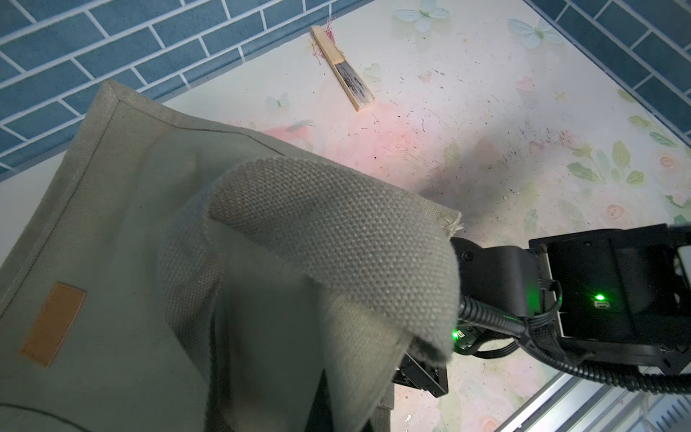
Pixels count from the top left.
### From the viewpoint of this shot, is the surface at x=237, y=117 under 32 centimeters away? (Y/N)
N

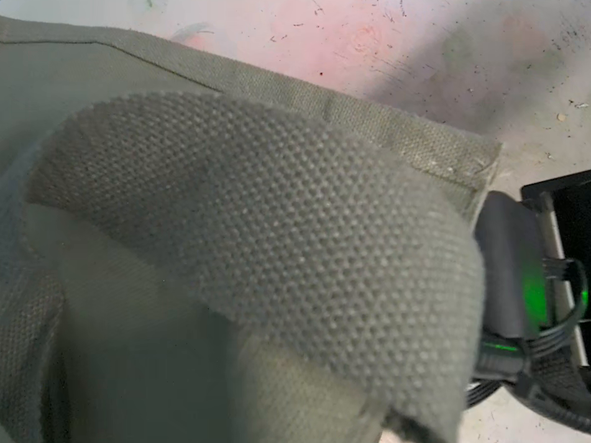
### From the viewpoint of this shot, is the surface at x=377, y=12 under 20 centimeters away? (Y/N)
N

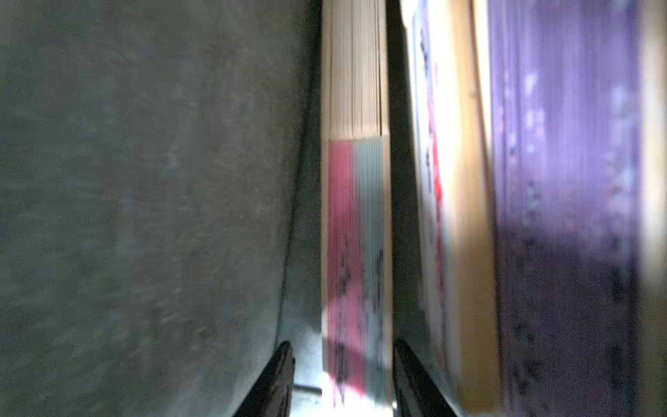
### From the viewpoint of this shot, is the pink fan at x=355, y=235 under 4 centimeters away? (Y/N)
N

